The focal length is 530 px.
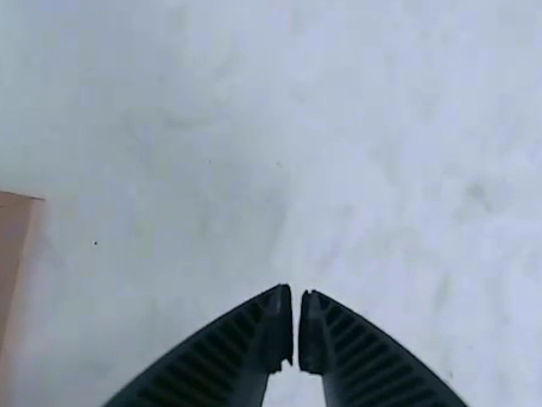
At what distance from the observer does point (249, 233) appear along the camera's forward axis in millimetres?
166

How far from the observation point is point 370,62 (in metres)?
0.168

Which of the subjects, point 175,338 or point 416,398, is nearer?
point 416,398

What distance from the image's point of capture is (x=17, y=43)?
0.176 metres

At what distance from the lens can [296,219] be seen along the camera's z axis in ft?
0.544

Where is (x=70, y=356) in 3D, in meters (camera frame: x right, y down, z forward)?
(-0.060, 0.046, 0.167)

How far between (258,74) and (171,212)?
51mm

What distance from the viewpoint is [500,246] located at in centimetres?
16.1

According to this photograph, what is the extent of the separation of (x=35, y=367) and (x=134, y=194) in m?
0.060

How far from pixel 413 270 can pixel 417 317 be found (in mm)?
14

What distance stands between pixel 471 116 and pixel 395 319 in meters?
0.068

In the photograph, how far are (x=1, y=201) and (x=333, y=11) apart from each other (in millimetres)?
115

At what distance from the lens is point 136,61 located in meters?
0.173

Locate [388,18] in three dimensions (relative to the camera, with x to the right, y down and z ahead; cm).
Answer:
(3.7, -5.8, 16.9)

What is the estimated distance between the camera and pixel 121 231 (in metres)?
0.169

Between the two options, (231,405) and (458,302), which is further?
(458,302)

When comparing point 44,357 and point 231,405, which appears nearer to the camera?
point 231,405

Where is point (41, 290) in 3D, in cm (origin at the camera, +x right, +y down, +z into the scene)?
(-6.9, 2.7, 16.9)

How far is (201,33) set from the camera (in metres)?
0.172

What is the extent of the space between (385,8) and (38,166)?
0.118 meters

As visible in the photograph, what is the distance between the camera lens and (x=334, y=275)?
0.537 feet
